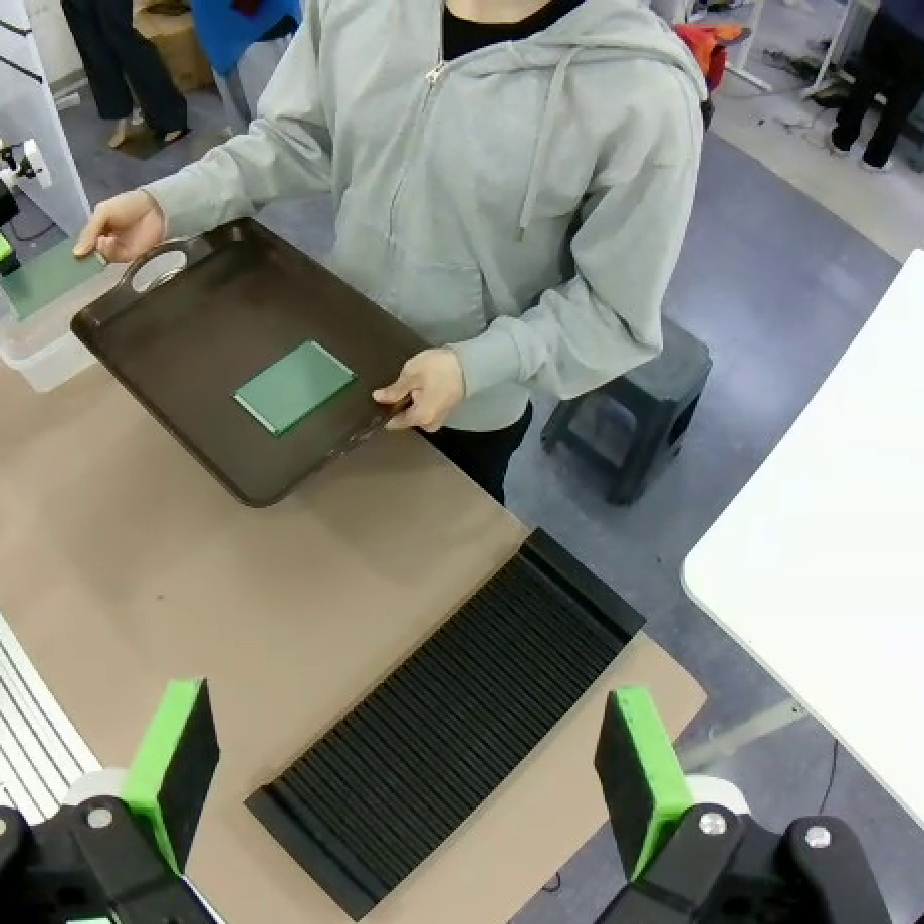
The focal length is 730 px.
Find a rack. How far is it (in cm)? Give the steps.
Location: (446, 716)
Edge pixels: (400, 665), (504, 778)
Span in the image = sqrt((504 - 400)^2 + (778 - 665)^2) = 154 px
Physical span: about 17.6 cm
Depth = focal length * physical span / span in the image = 730 * 17.6 / 154 = 83.4 cm
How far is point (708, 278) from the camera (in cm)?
245.3
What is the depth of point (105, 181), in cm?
263.2
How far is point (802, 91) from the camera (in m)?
3.26
